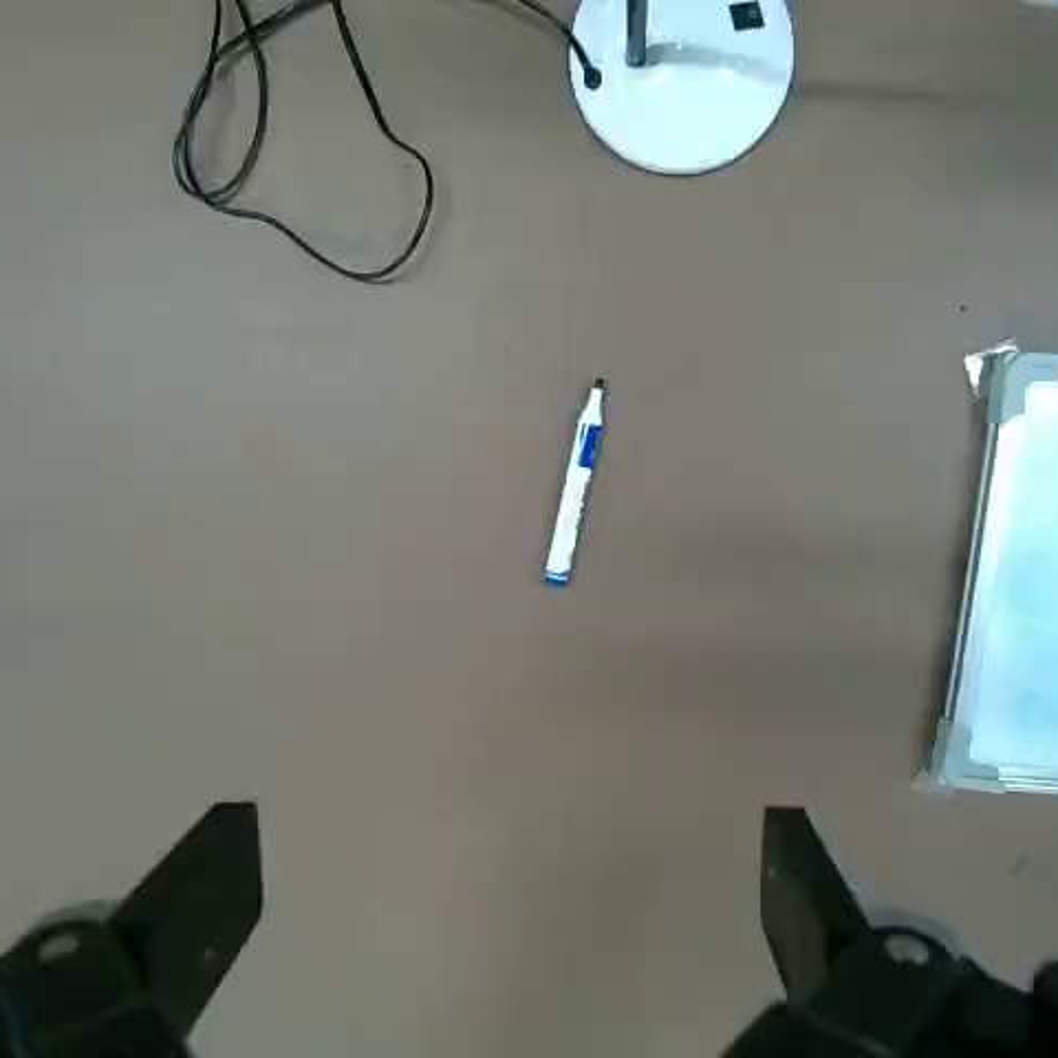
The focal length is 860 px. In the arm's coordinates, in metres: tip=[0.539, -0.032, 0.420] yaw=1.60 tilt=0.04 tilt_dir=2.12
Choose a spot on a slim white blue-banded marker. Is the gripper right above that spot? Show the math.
Slim white blue-banded marker: pixel (589, 424)
Spot straight below the gripper: (538, 550)
Error right in the picture ≈ 0.033 m
Error up in the picture ≈ 0.082 m
Picture right, in the arm's axes = (cos(yaw), sin(yaw)) = (cos(1.60), sin(1.60)) = (-0.029, 1.000)
Picture up, in the arm's axes = (-sin(yaw), cos(yaw)) = (-1.000, -0.029)
Move = error right × picture right + error up × picture up = 0.033 × (-0.029, 1.000) + 0.082 × (-1.000, -0.029) = (-0.083, 0.031) m
New position = tip + move = (0.539, -0.032) + (-0.083, 0.031) = (0.456, -0.001) m
Distance to move = √((-0.083)² + 0.031²) = 0.089 m
Lined up (within 0.02 m)? 0.089 ≥ 0.02, so no
